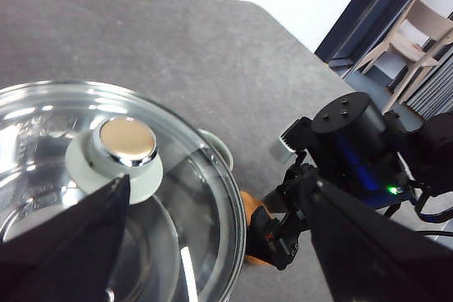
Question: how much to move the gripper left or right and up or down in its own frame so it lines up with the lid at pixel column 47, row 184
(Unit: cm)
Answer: 15.5 centimeters left / 11.2 centimeters down.

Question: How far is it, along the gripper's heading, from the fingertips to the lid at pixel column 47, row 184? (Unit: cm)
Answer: 18.2 centimeters.

